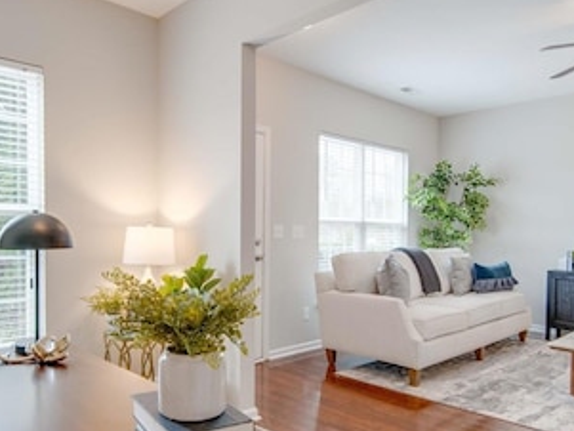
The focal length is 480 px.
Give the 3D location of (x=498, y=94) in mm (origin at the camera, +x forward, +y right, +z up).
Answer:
(5700, 2252, 1291)

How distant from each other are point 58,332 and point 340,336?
2.21 metres

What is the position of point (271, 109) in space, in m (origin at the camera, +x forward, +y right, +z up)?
(4.42, -0.18, 0.93)

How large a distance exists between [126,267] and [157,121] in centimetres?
110

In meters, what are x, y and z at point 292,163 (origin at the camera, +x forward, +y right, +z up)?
(4.63, 0.01, 0.47)

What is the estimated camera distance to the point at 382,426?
289cm

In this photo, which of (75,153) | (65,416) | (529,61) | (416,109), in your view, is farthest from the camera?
(416,109)

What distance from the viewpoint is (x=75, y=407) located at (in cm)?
117

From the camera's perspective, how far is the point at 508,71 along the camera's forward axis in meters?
4.93

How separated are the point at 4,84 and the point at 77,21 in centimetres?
66

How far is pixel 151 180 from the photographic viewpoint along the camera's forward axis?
11.3 feet

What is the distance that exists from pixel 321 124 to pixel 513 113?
8.43 feet

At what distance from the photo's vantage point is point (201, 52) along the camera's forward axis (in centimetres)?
320

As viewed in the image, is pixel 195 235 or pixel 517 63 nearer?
pixel 195 235

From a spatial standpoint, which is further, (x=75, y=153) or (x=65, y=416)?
(x=75, y=153)

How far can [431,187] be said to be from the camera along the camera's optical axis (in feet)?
20.4

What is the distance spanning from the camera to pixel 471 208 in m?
6.14

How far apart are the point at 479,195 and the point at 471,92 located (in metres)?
1.26

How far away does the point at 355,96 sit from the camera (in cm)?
540

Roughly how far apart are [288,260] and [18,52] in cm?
280

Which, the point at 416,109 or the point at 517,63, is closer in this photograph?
the point at 517,63

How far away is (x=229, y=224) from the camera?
2.93 meters

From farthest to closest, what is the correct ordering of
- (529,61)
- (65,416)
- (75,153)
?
(529,61), (75,153), (65,416)
